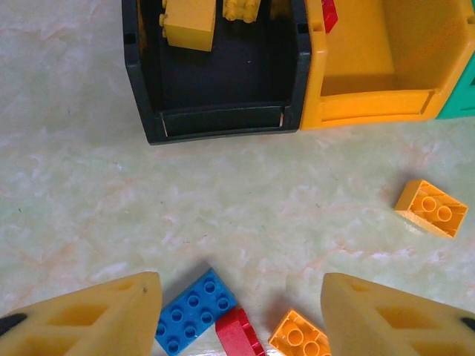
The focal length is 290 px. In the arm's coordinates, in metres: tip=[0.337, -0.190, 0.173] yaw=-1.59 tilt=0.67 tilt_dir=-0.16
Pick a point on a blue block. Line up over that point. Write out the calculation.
Blue block: at (195, 312)
Going straight down, the gripper lands at: (221, 239)
Error right in the picture: about -0.019 m
Error up in the picture: about -0.054 m
Picture right, in the arm's axes = (cos(yaw), sin(yaw)) = (cos(-1.59), sin(-1.59)) = (-0.019, -1.000)
Picture up, in the arm's axes = (-sin(yaw), cos(yaw)) = (1.000, -0.019)
Move = error right * picture right + error up * picture up = -0.019 * (-0.019, -1.000) + (-0.054) * (1.000, -0.019) = (-0.054, 0.020) m
Target = tip + move = (0.337, -0.190) + (-0.054, 0.020) = (0.283, -0.170) m
Length of the move = sqrt((-0.054)^2 + 0.020^2) = 0.058 m
Lined up already (within 0.02 m)? 0.058 >= 0.02, so no
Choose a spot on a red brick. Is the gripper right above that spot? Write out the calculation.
Red brick: at (239, 331)
Going straight down, the gripper lands at: (221, 239)
Error right in the picture: about 0.013 m
Error up in the picture: about -0.066 m
Picture right, in the arm's axes = (cos(yaw), sin(yaw)) = (cos(-1.59), sin(-1.59)) = (-0.019, -1.000)
Picture up, in the arm's axes = (-sin(yaw), cos(yaw)) = (1.000, -0.019)
Move = error right * picture right + error up * picture up = 0.013 * (-0.019, -1.000) + (-0.066) * (1.000, -0.019) = (-0.066, -0.012) m
Target = tip + move = (0.337, -0.190) + (-0.066, -0.012) = (0.271, -0.202) m
Length of the move = sqrt((-0.066)^2 + (-0.012)^2) = 0.067 m
Lined up (within 0.02 m)? 0.067 >= 0.02, so no
